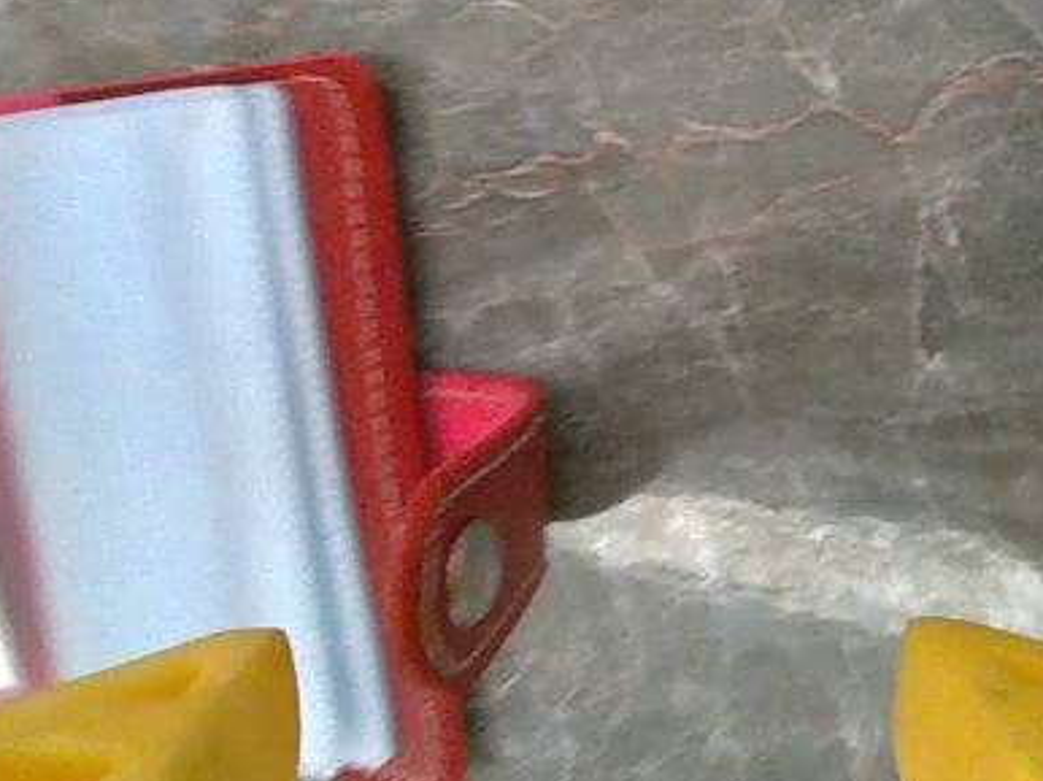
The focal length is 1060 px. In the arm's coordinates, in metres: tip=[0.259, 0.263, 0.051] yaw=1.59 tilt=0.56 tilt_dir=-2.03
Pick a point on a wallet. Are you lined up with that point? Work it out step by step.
Wallet: pixel (74, 404)
Spot straight below the gripper: (734, 522)
Offset right in the image ≈ -0.095 m
Offset up in the image ≈ 0.004 m
Image right, in the arm's axes = (cos(yaw), sin(yaw)) = (cos(1.59), sin(1.59)) = (-0.019, 1.000)
Image up, in the arm's axes = (-sin(yaw), cos(yaw)) = (-1.000, -0.019)
Move = offset right * image right + offset up * image up = -0.095 * (-0.019, 1.000) + 0.004 * (-1.000, -0.019) = (-0.002, -0.095) m
Goal = tip + move = (0.259, 0.263) + (-0.002, -0.095) = (0.257, 0.168) m
Length of the move = sqrt((-0.002)^2 + (-0.095)^2) = 0.095 m
Lined up (within 0.02 m)? 0.095 >= 0.02, so no
